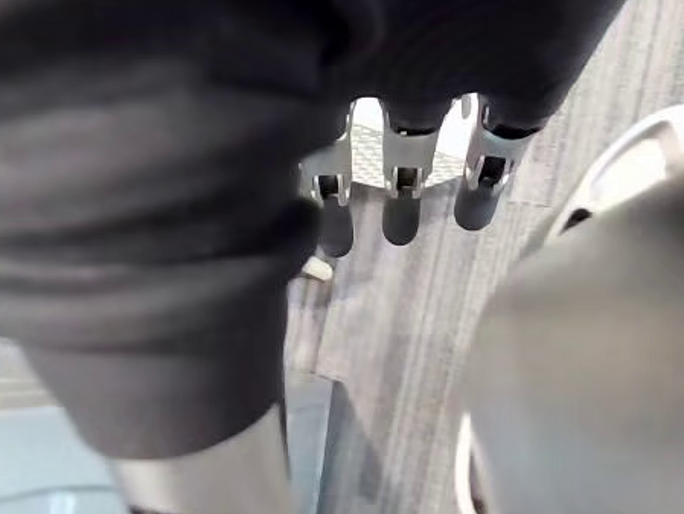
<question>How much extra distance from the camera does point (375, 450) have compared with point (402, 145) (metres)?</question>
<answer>I'd say 0.449 m.</answer>
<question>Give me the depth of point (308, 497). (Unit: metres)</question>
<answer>0.565 m or so.</answer>
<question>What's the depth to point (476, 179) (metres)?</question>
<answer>Roughly 0.145 m from the viewpoint.</answer>
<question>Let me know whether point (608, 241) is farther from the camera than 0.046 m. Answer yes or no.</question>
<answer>yes</answer>
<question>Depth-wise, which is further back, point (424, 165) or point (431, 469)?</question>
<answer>Point (431, 469) lies farther out.</answer>
